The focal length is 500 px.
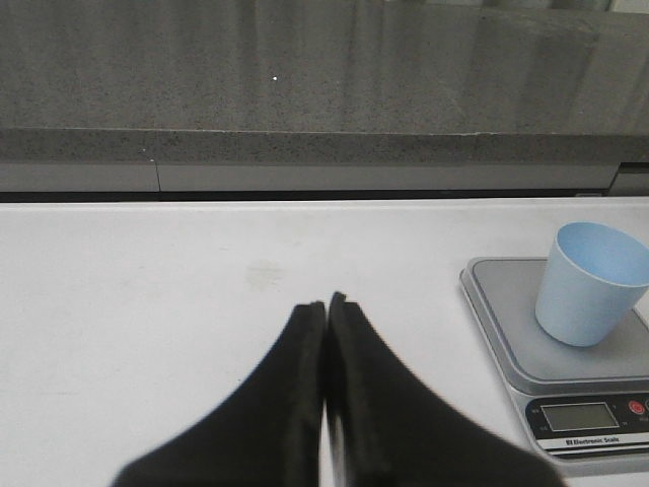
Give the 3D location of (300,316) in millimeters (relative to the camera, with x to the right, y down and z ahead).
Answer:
(-6, 22, 113)

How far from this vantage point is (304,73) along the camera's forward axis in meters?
0.694

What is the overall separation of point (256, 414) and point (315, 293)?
0.420m

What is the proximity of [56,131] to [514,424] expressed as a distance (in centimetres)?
51.4

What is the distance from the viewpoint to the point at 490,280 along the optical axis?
1.544ft

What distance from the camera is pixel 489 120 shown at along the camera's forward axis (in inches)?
24.14

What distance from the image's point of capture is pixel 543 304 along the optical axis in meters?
0.418

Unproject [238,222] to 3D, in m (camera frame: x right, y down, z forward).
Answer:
(-0.100, 0.002, 0.572)

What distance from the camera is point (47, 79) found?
61.8 cm

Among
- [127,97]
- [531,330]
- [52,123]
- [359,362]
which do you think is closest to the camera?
[359,362]

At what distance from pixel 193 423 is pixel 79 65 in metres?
0.509

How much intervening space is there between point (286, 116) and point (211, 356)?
0.294 m

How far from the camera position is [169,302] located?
46.8 cm

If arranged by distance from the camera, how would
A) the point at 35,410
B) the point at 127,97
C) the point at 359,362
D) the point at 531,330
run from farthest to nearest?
the point at 127,97
the point at 531,330
the point at 35,410
the point at 359,362

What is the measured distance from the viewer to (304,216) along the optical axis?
0.589m

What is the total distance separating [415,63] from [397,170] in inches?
9.21

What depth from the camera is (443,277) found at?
52.1cm

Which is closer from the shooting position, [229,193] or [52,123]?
[52,123]

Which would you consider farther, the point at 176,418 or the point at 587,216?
the point at 587,216

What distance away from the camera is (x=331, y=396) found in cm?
10.4

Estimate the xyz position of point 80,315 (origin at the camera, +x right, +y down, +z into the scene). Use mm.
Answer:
(-219, 84, 448)

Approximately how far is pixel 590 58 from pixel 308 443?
3.070ft

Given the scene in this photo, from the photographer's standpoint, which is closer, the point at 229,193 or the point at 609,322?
the point at 609,322
